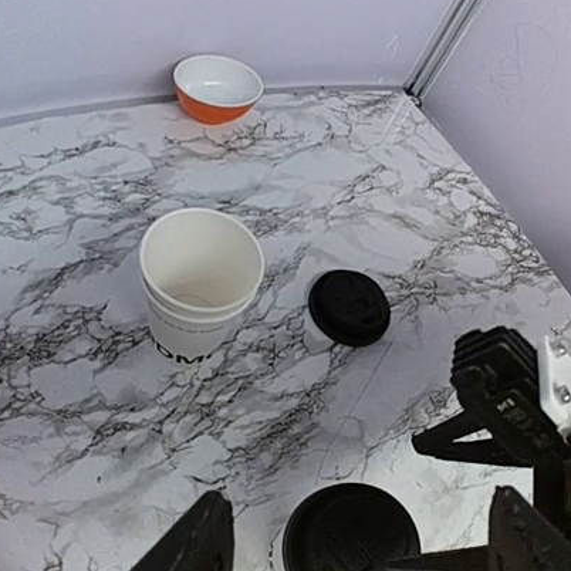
Operator: How far away from the fingertips is the cup @ (199, 257)? Report lengths in m. Roughly is fine.
Robot: approx 0.29m
Operator: How far does the arm still need to advance before the fingertips are even with the black lid @ (348, 304)? Report lengths in m. Roughly is fine.
Robot: Estimated 0.36m.
Operator: Left or right of the claw is the marble?
Robot: left
Operator: I need the approach-axis distance from the fingertips to the marble. Report lengths in m. Roughly is fine.
Robot: Around 0.16m to go.
